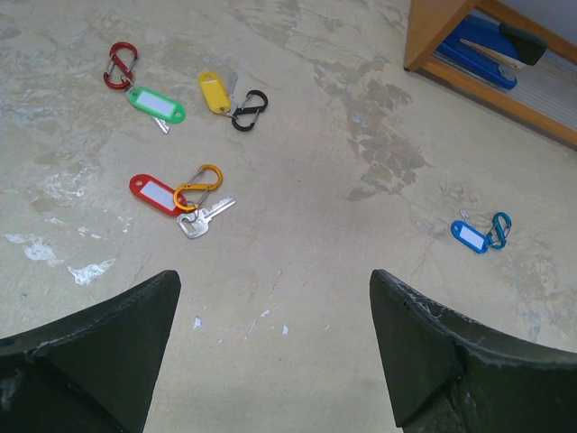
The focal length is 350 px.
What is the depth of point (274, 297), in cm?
29.5
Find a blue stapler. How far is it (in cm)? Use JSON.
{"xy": [487, 45], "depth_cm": 43.8}
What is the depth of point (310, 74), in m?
0.384
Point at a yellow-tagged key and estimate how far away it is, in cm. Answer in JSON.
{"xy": [216, 90], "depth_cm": 33.5}
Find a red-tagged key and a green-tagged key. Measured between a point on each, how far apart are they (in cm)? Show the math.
Red-tagged key: at (155, 194), depth ≈ 28.6 cm
Green-tagged key: at (155, 104), depth ≈ 31.1 cm
Gap in the image plane ≈ 8.3 cm
Depth gap = 31.1 - 28.6 = 2.5 cm
Straight-line distance = sqrt(gap in the image plane^2 + depth gap^2) = sqrt(8.3^2 + 2.5^2) = 8.7 cm
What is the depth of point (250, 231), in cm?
30.6
